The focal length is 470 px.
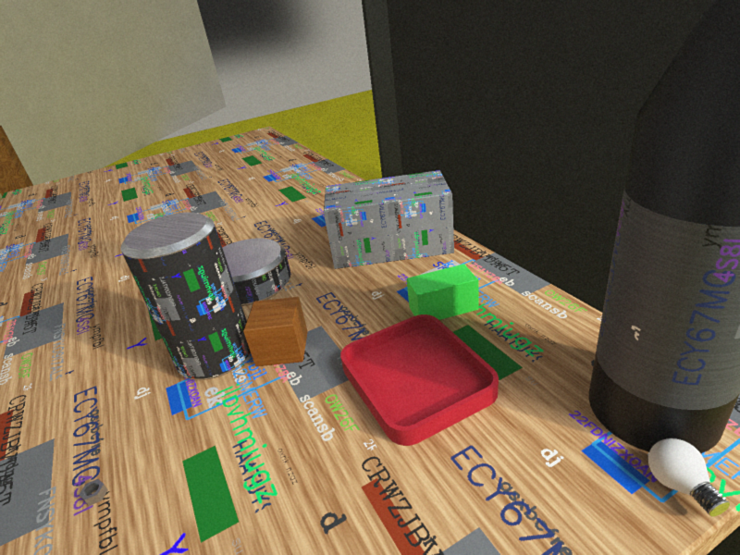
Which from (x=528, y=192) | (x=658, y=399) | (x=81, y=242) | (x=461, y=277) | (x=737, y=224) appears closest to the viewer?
(x=737, y=224)

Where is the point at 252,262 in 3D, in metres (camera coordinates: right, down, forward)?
(-0.117, -0.015, 0.466)

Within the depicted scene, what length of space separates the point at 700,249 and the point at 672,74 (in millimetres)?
76

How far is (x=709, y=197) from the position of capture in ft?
0.64

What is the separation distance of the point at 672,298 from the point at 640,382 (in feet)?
0.19

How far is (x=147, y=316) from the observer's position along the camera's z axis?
47.1 centimetres

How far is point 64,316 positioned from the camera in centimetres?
49.1

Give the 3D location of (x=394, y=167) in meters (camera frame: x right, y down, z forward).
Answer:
(0.133, -0.594, 2.542)

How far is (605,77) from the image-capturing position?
27.12 inches

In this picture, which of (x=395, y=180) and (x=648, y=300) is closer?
(x=648, y=300)

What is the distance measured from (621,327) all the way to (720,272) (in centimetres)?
6.0

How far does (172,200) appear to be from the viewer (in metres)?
0.75

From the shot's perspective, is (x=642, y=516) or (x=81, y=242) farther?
(x=81, y=242)

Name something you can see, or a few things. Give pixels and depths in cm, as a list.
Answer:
- cube [277,331]: 36.6 cm
- can [189,292]: 33.5 cm
- tray [418,378]: 34.9 cm
- nut [91,489]: 30.3 cm

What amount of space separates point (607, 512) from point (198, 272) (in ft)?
0.96

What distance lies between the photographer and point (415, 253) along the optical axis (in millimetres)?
498

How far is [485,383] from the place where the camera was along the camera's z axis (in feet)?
1.10

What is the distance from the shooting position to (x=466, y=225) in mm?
1139
